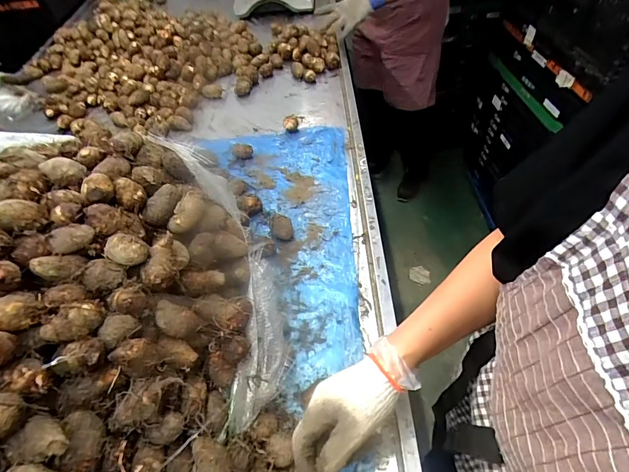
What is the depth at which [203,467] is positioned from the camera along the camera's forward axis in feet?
1.28

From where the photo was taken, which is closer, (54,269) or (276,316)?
(54,269)

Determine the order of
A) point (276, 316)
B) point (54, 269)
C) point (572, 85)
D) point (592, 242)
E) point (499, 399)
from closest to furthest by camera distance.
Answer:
point (592, 242), point (499, 399), point (54, 269), point (276, 316), point (572, 85)

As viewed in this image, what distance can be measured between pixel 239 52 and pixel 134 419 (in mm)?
1048

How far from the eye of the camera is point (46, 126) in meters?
1.02

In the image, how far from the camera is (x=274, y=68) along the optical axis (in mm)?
1048

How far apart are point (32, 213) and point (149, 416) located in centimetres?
25.3

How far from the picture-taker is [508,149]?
1309mm

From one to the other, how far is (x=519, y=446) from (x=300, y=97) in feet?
2.93

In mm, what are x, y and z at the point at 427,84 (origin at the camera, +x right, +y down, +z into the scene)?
(382, -511, 1244)

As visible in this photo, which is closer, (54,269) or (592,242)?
(592,242)

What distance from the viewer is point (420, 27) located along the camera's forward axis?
1.07 m

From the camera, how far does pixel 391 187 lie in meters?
1.76

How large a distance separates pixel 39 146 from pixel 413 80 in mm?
1074

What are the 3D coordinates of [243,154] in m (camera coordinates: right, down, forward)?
(-0.161, -0.185, 0.824)

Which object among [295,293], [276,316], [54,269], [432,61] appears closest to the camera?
[54,269]

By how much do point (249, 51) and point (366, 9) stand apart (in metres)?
0.36

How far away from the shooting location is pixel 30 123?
1.00 meters

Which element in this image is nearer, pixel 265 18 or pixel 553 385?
pixel 553 385

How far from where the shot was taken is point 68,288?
1.289 feet

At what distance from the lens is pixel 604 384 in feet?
0.70

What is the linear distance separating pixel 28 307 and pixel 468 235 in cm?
159.8

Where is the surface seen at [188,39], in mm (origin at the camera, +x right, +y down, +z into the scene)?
(-405, -630, 1160)
